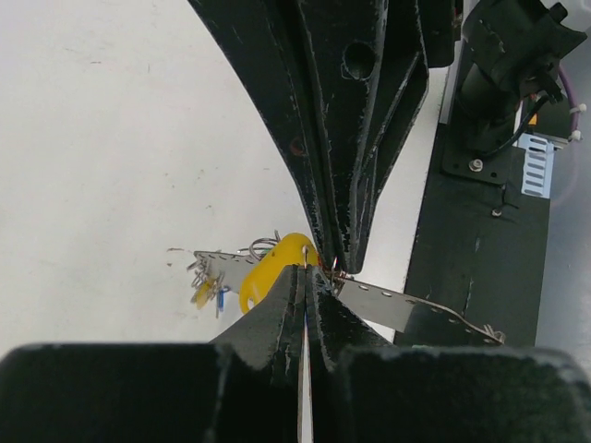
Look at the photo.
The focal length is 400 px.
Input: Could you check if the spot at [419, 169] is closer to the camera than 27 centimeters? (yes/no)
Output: no
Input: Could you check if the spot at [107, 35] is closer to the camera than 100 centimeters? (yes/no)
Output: yes
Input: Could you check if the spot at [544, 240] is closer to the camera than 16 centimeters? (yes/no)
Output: no
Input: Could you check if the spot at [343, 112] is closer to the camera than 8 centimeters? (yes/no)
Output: no
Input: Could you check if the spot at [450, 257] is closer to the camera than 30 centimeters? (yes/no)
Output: no
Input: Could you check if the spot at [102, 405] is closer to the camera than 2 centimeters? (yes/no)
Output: no
